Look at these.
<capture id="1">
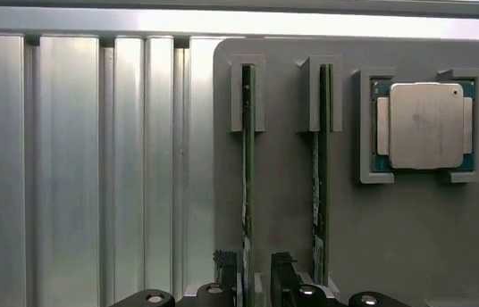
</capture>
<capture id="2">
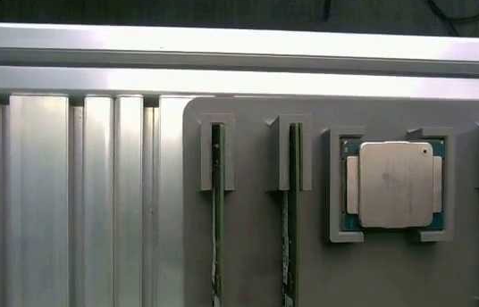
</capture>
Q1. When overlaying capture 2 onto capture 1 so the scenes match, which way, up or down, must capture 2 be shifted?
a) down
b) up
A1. b

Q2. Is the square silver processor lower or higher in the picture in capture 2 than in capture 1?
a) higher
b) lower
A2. b

